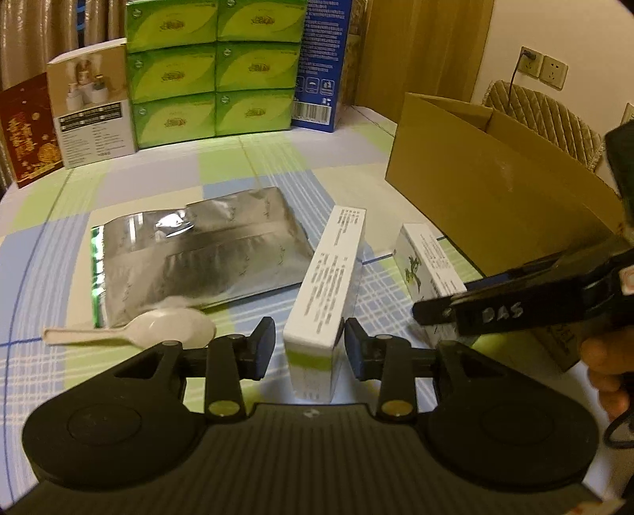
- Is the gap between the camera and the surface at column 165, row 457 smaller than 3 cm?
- No.
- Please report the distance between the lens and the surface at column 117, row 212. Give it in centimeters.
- 28.3 cm.
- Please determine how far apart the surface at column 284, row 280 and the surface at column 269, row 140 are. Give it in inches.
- That's roughly 11.8 in.
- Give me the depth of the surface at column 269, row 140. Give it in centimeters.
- Estimated at 45.1 cm.
